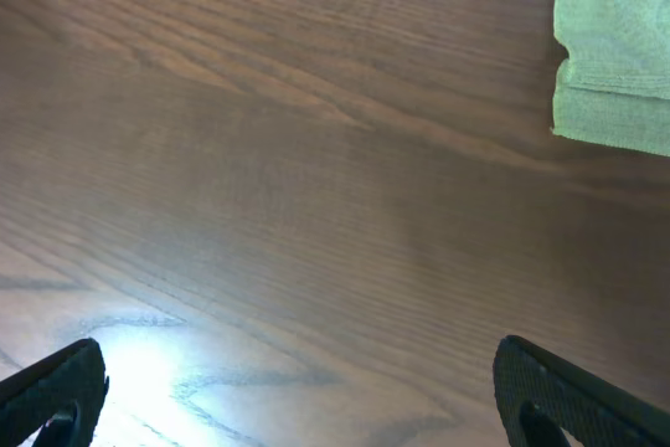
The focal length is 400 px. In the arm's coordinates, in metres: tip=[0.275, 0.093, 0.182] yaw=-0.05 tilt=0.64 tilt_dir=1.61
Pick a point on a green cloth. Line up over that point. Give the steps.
Green cloth: at (623, 99)
Spot straight below the gripper: (312, 327)
Gap right in the picture ≈ 0.222 m
Gap up in the picture ≈ 0.157 m
Picture right, in the arm's axes = (cos(yaw), sin(yaw)) = (cos(-0.05), sin(-0.05)) = (0.999, -0.050)
Picture up, in the arm's axes = (-sin(yaw), cos(yaw)) = (0.050, 0.999)
Move = gap right × picture right + gap up × picture up = 0.222 × (0.999, -0.050) + 0.157 × (0.050, 0.999) = (0.230, 0.146) m
Target = tip + move = (0.275, 0.093) + (0.230, 0.146) = (0.505, 0.239) m
Distance to move = √(0.230² + 0.146²) = 0.272 m
Lined up to begin with (within 0.02 m)? 0.272 ≥ 0.02, so no
